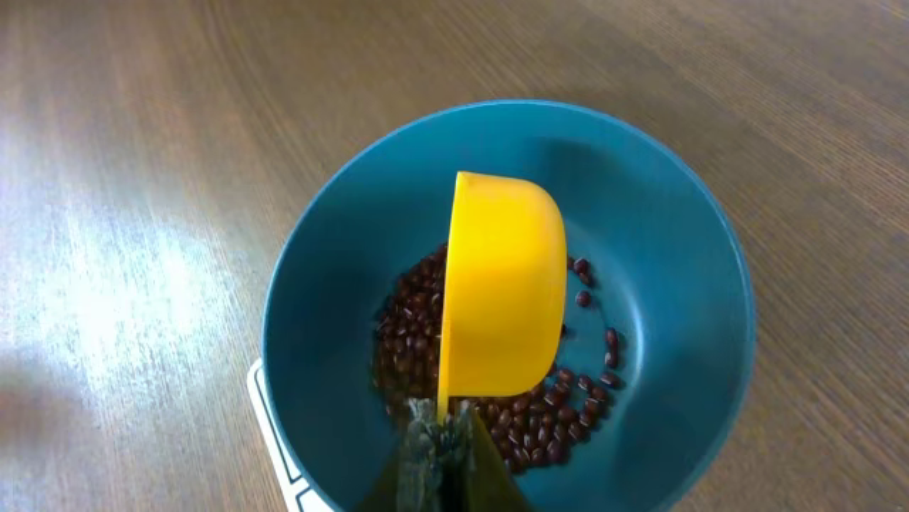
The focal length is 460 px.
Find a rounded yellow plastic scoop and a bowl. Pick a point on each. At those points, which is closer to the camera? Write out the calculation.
Rounded yellow plastic scoop: pixel (506, 268), depth ≈ 10.3 cm
Bowl: pixel (648, 228), depth ≈ 18.6 cm
Compare the depths: 10.3 < 18.6
Closer: rounded yellow plastic scoop
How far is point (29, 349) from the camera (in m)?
0.33
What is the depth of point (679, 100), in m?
0.30
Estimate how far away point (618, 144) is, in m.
0.18
